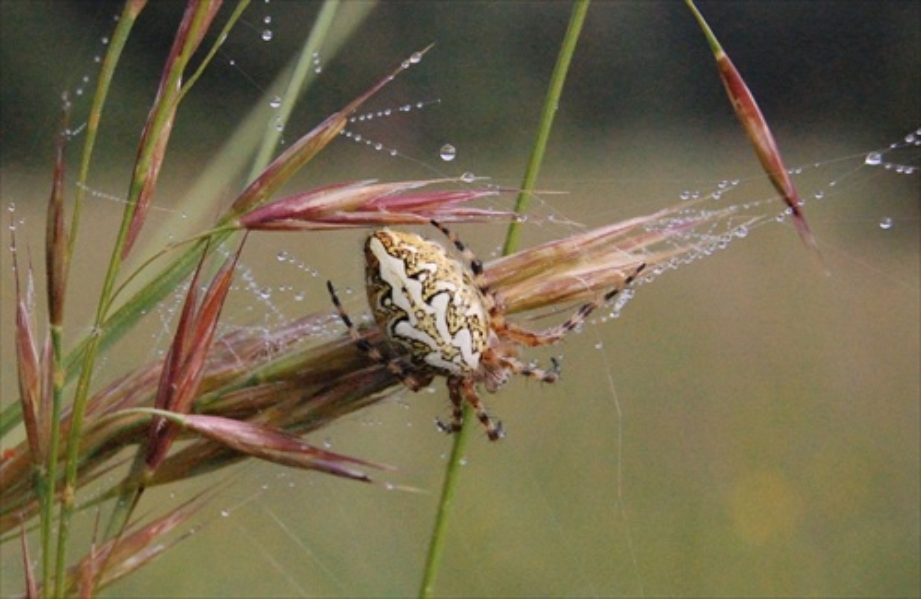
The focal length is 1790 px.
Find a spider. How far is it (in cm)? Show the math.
Position in the image: (448, 321)
Opposite edges: (326, 284), (555, 380)
Span in pixels = sqrt((555 - 326)**2 + (380 - 284)**2) = 248 px
Actual span ~ 1.7 cm
Depth = focal length * actual span / span in pixels = 1790 * 1.7 / 248 = 12.3 cm
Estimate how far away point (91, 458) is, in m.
0.104
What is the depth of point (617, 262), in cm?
11.0
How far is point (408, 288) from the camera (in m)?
0.120
